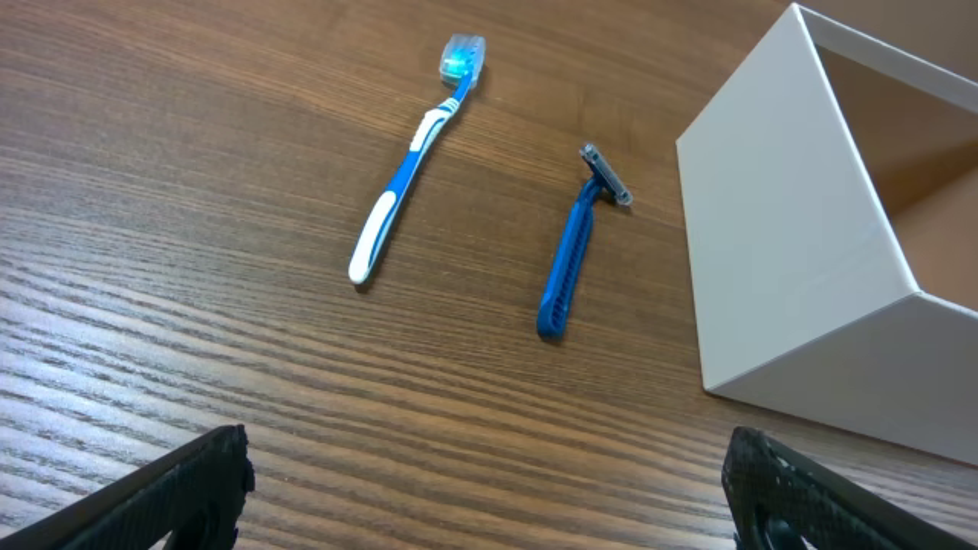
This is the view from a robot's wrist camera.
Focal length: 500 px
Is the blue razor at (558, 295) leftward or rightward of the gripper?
right

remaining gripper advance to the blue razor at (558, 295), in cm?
13.3 cm

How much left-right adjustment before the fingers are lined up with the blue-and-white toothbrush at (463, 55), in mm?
16 mm left

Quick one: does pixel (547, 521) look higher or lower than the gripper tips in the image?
lower

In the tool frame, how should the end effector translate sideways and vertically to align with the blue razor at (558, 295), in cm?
3.3 cm right, 3.8 cm down

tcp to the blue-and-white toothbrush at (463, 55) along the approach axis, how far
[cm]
25.8 cm

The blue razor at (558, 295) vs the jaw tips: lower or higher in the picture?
higher

